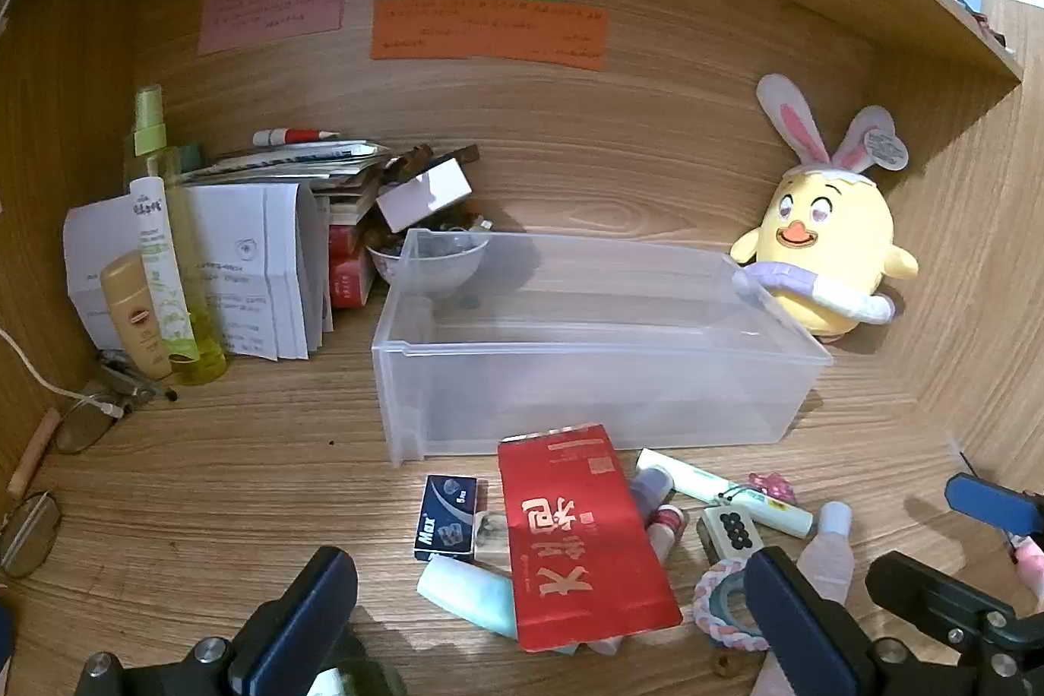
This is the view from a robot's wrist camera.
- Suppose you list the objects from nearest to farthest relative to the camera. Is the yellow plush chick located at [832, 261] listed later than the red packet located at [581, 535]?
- yes
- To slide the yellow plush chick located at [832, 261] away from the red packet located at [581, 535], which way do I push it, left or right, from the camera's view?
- right
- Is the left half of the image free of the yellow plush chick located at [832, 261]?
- yes
